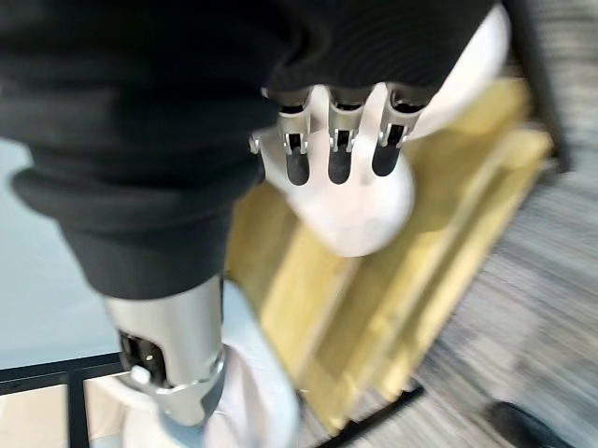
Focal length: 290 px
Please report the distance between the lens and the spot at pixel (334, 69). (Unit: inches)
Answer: 2.5
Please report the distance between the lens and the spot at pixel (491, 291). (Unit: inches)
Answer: 21.3
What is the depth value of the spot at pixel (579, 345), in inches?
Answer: 17.4
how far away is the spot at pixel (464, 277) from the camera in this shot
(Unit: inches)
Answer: 19.4
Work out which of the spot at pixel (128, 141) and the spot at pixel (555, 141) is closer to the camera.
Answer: spot at pixel (128, 141)
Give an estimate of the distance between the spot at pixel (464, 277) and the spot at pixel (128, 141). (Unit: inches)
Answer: 22.0
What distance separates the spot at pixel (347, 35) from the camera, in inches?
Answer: 2.2
